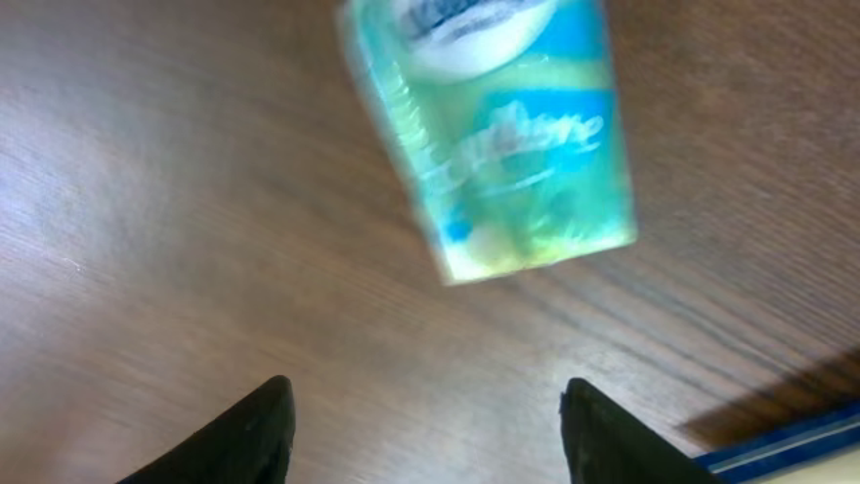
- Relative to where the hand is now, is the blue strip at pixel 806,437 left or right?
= right
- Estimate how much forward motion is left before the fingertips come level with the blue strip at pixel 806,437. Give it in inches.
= 1.7
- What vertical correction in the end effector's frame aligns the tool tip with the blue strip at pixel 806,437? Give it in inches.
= 2.4 down
